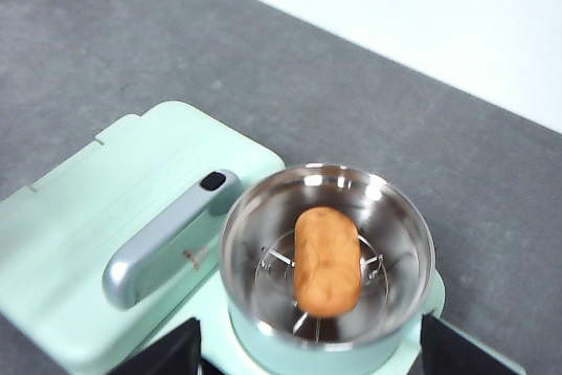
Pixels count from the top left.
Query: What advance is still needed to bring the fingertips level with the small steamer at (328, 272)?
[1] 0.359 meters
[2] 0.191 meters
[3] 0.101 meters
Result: [2]
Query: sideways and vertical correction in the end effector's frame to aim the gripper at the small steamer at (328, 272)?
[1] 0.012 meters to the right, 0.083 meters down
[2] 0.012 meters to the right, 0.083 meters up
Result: [1]
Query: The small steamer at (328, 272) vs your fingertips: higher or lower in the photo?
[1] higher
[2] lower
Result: [1]
